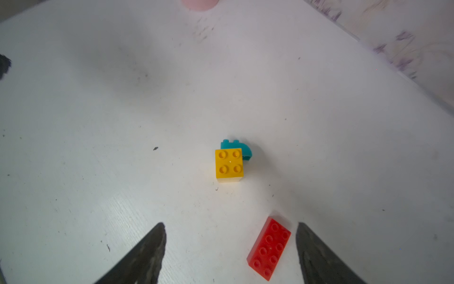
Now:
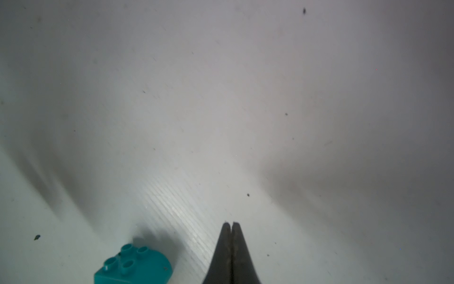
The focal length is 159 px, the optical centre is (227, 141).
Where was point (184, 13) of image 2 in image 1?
[253, 52]
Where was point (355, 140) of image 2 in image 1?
[322, 100]
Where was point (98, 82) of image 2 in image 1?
[211, 71]
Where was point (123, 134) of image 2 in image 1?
[223, 92]
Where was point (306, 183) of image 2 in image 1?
[307, 114]
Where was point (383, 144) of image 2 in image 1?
[331, 101]
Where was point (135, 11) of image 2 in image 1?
[231, 48]
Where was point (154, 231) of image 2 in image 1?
[238, 137]
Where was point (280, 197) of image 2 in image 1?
[297, 120]
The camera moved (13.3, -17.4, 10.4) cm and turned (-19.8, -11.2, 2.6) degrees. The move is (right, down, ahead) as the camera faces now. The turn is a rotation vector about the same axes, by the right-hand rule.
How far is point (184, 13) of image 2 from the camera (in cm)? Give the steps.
In image 1: (253, 52)
Lens distortion: small, but non-square pixels can throw off triangulation
Estimated depth ≈ 13.0 cm
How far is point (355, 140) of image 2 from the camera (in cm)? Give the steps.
In image 1: (322, 100)
Lens distortion: small
Without the rotation = (322, 100) rotated by (19.8, 11.2, -2.6) degrees = (393, 10)
Parallax in y = 10 − 140 = -130 px
Pixels from centre = 10 − 141 = -131 px
Depth = (focal length × move down − pixels from centre × move ahead) ÷ parallax = (159 × (-17.4) − (-131) × 10.4) ÷ (-130) = (-2766.6 − (-1362.4)) ÷ (-130) = -1404.2 ÷ (-130) = 10.8 cm
